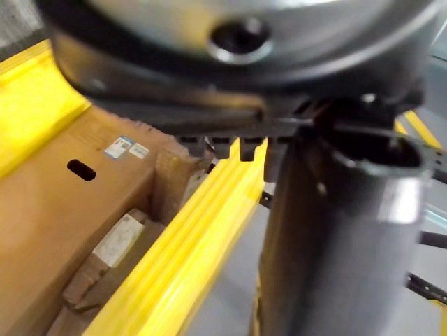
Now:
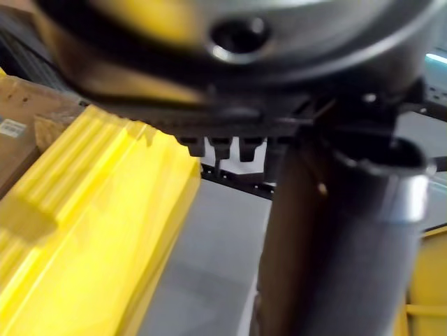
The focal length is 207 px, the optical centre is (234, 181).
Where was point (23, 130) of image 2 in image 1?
[147, 153]
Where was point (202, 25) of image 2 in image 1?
moved
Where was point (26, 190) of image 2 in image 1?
[185, 232]
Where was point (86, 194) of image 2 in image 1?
[210, 236]
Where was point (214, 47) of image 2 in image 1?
moved
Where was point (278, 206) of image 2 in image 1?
on the gripper
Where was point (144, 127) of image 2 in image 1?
[245, 185]
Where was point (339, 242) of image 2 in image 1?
on the gripper
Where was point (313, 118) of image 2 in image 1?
on the gripper
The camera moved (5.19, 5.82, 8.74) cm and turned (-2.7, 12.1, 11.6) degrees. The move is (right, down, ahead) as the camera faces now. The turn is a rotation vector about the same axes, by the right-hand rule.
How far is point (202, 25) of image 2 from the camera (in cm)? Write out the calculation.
Match in image 1: it moved, so can't triangulate
Depth by eye ~ 3.7 cm
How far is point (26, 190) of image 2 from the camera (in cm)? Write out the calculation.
Match in image 1: (185, 232)
Lens distortion: small
With the camera's turn undone = (185, 232) rotated by (2.7, -12.1, -11.6) degrees = (148, 239)
Parallax in x = 148 - 26 = 122 px
Pixels from centre = 148 - 234 = -86 px
Depth = (focal length * move right - pixels from centre * move ahead) / parallax = (207 * 5.19 - (-86) * 8.74) / 122 = (1074.33 - (-751.64)) / 122 = 1825.97 / 122 = 15.0 cm
